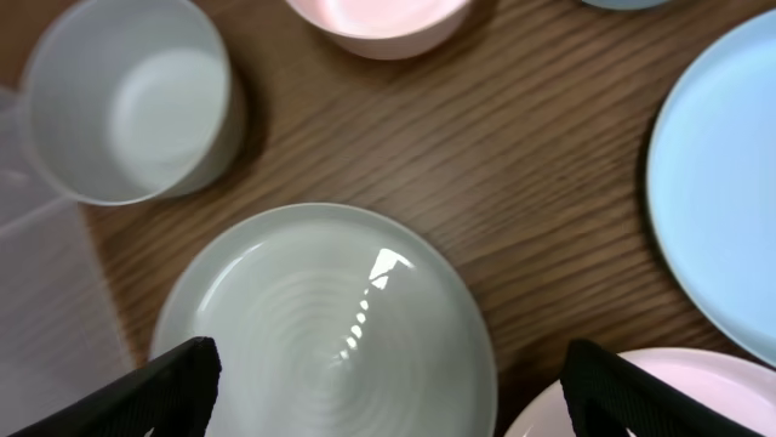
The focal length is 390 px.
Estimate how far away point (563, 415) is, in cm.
20.2
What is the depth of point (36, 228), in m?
0.26
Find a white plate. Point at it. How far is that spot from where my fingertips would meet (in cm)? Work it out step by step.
Where the fingertips would meet: at (383, 361), depth ≈ 9.5 cm
White plate: at (332, 305), depth ≈ 22.6 cm
Forward = object depth - fingertip depth = 22.6 - 9.5 = 13.1 cm
Right of the fingertips ≈ -2.9 cm
Down from the fingertips ≈ 1.6 cm
Distance = √(forward² + right² + down²) = √(13.1² + (-2.9)² + 1.6²) = 13.5 cm
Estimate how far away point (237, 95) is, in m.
0.22
